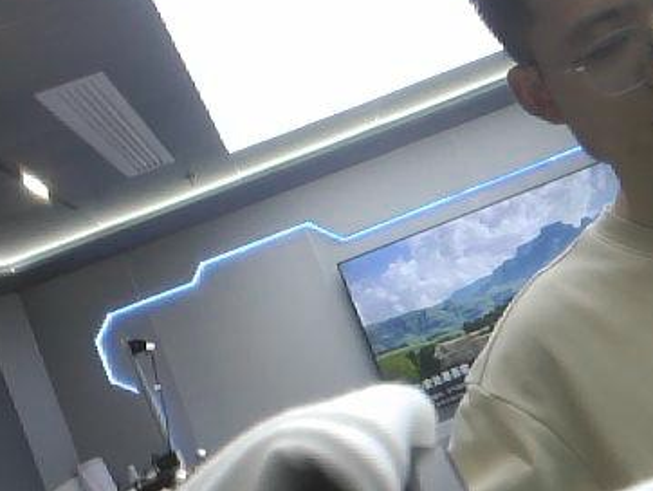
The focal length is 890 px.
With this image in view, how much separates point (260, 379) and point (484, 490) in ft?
15.07

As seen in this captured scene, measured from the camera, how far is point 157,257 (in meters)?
5.41

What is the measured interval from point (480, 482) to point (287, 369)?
14.894 ft

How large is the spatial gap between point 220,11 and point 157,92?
2.392 feet

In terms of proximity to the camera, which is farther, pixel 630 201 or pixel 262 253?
pixel 262 253

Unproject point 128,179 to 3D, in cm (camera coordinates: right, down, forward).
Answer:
(-99.5, -33.2, 461.4)

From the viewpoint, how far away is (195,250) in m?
5.37

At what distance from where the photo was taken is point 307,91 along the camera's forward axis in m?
3.97

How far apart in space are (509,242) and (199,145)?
1.79m

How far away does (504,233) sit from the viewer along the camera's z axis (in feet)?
16.33

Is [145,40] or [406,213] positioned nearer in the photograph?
[145,40]

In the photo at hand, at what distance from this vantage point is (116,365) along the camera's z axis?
535.9 cm

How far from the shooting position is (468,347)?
4907 millimetres

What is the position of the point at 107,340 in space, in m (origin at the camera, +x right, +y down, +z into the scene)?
(-1.299, 0.567, 5.404)

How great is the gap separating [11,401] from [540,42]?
493.8 centimetres

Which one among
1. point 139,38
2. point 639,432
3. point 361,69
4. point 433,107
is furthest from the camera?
point 433,107

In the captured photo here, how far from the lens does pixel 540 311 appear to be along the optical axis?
70.4 centimetres

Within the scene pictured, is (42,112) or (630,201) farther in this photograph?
(42,112)

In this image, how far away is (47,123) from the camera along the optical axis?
3.67 metres

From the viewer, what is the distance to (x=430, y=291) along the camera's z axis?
5.00m

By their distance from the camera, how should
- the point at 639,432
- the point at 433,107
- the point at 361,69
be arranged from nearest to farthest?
the point at 639,432
the point at 361,69
the point at 433,107

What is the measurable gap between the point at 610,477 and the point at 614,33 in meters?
0.31

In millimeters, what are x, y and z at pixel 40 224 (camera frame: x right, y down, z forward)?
(-1488, -105, 4800)
